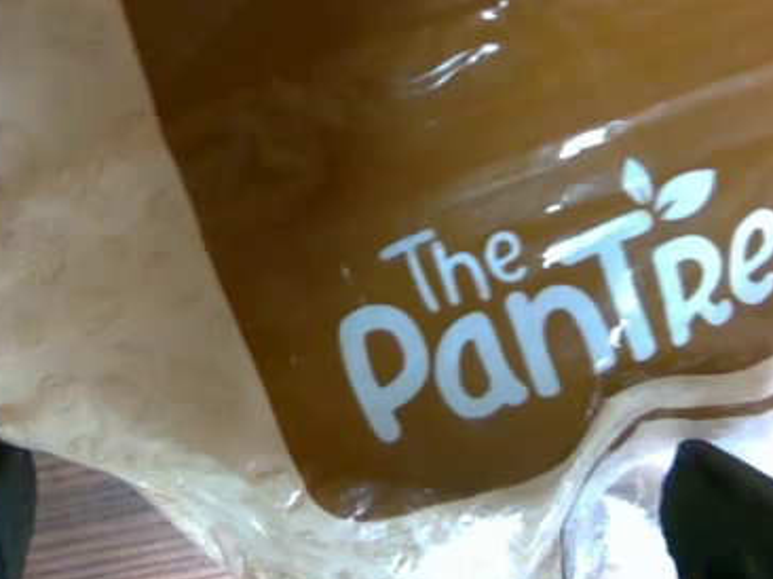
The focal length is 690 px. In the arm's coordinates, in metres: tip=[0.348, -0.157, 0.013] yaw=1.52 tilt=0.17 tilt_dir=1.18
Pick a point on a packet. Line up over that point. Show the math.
Packet: at (531, 208)
Going straight down, the gripper lands at: (335, 470)
Gap right in the picture: about 0.024 m
Gap up in the picture: about 0.037 m
Picture right, in the arm's axes = (cos(yaw), sin(yaw)) = (cos(1.52), sin(1.52)) = (0.051, 0.999)
Picture up, in the arm's axes = (-sin(yaw), cos(yaw)) = (-0.999, 0.051)
Move = gap right * picture right + gap up * picture up = 0.024 * (0.051, 0.999) + 0.037 * (-0.999, 0.051) = (-0.036, 0.026) m
Target = tip + move = (0.348, -0.157) + (-0.036, 0.026) = (0.312, -0.131) m
Distance to move = sqrt((-0.036)^2 + 0.026^2) = 0.044 m
Lined up to begin with (within 0.02 m)? 0.044 >= 0.02, so no
